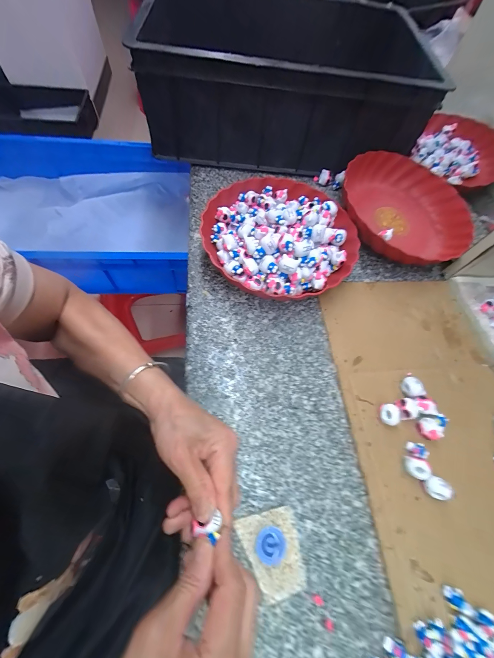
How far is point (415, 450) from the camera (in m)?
0.315
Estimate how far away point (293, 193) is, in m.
0.395
